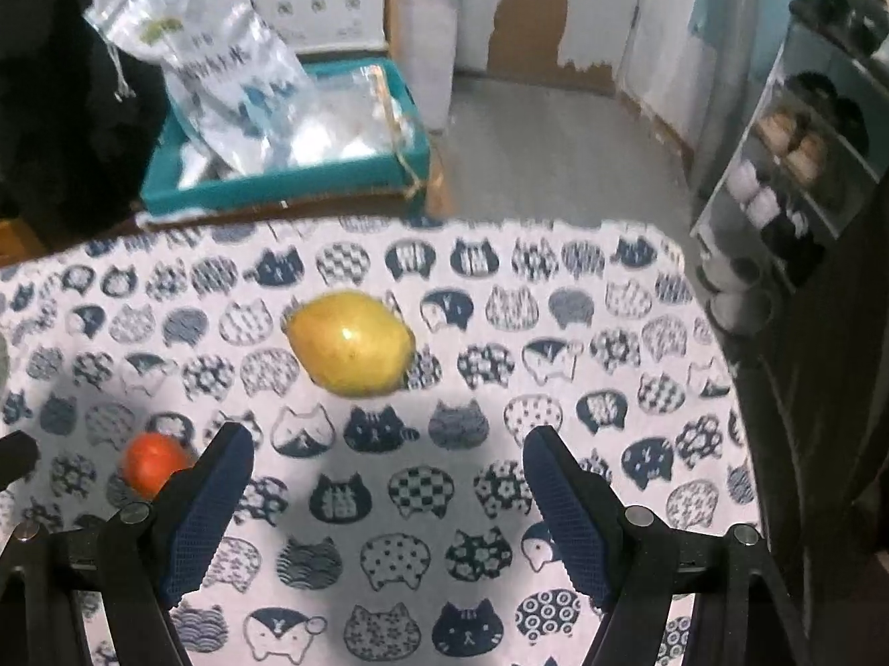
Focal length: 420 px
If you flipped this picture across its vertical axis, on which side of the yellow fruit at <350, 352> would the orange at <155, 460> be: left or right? Right
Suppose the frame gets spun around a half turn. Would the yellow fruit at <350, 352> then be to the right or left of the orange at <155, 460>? Left
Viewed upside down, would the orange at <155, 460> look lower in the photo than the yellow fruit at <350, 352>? No
